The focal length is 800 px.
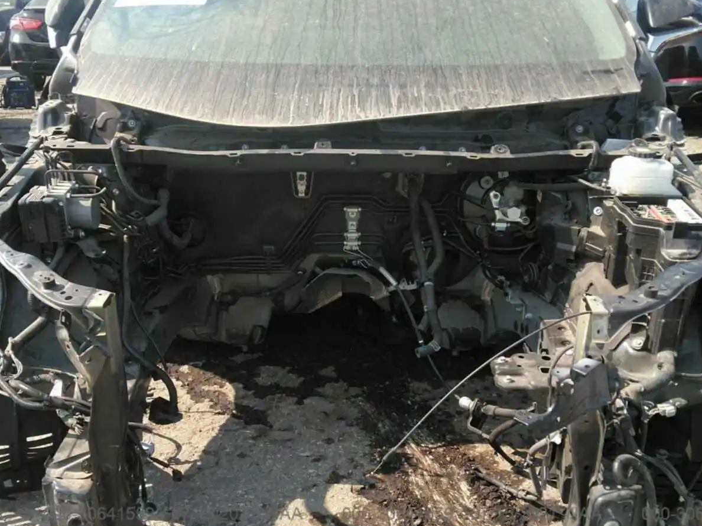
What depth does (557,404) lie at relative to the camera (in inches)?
74.0

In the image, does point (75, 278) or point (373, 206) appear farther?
point (373, 206)

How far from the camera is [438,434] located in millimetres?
3250

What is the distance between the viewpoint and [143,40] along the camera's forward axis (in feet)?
10.3

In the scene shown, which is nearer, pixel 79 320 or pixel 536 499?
pixel 79 320

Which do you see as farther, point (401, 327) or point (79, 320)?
point (401, 327)

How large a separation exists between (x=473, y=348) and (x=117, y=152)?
5.49ft

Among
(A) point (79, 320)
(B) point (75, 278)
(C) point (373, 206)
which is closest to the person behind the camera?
(A) point (79, 320)

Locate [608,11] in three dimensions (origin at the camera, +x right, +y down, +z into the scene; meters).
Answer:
(1.04, -1.02, 3.29)

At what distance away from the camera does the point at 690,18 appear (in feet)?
12.6

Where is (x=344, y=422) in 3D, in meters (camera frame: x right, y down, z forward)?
(-0.03, 0.67, 3.29)

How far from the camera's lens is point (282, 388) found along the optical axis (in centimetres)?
356

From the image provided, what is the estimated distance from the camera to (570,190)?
108 inches

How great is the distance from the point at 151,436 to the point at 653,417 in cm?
188

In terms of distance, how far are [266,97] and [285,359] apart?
4.74 feet

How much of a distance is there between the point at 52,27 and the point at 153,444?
214 cm

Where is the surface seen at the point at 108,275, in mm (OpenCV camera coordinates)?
(-835, 43, 2719)

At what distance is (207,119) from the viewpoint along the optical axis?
9.04 ft

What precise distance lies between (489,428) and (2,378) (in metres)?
1.92

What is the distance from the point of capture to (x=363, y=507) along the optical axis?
2767 mm

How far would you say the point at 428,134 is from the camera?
9.15 feet

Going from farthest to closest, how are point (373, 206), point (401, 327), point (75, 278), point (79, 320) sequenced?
point (401, 327)
point (373, 206)
point (75, 278)
point (79, 320)

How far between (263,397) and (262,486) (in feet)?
2.16
